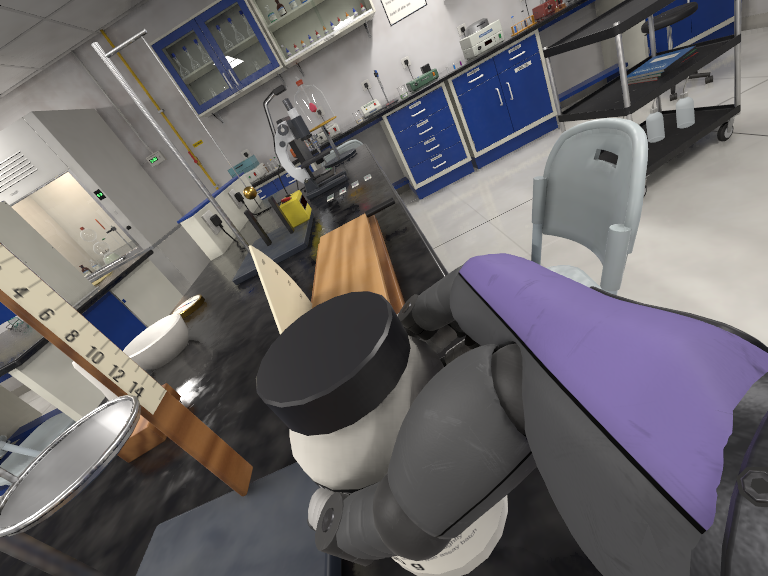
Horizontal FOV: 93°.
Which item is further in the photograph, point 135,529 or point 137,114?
point 137,114

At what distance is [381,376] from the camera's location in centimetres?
12.0

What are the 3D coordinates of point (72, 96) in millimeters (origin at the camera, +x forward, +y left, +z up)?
(3356, 2881, 1771)

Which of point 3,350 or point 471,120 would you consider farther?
point 471,120

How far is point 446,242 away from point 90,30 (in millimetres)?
3471

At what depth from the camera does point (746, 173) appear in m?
1.760

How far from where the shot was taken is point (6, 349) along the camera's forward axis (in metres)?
2.058

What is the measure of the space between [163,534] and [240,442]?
10.9 centimetres

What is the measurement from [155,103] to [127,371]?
411.4cm

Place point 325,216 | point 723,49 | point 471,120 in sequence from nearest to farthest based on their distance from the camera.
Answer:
1. point 325,216
2. point 723,49
3. point 471,120

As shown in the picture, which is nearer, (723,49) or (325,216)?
(325,216)

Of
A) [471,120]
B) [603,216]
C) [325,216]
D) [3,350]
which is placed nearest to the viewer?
[603,216]

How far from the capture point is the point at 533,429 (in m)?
0.068

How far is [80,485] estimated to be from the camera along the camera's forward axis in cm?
18.0

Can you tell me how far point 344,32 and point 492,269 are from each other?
3.876 metres

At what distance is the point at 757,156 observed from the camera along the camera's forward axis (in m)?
1.822

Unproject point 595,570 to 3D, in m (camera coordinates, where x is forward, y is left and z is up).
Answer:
(0.201, -0.117, -0.157)

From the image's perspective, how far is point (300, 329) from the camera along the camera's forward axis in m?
0.152

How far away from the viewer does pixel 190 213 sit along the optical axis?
4.228 ft

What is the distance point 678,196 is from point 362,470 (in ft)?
7.749

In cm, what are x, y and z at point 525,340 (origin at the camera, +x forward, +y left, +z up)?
(7.8, -3.0, -1.1)

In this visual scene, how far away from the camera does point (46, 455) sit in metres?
0.227

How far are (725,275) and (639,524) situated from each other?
182.1 centimetres
